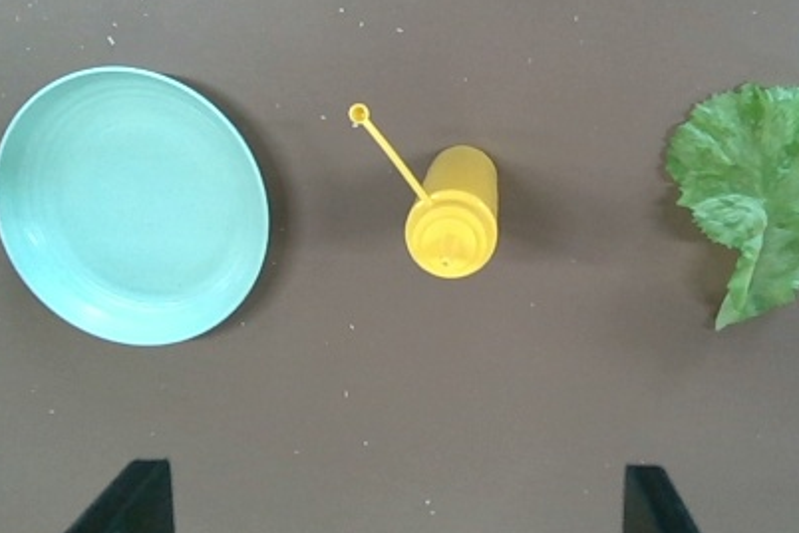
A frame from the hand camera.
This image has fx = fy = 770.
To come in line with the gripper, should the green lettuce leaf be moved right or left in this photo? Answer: Left.
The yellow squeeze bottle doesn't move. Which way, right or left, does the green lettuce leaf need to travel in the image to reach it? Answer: Left.
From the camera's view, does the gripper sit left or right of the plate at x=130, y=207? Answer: Right.
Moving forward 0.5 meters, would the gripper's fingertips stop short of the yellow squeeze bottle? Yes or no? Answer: No.
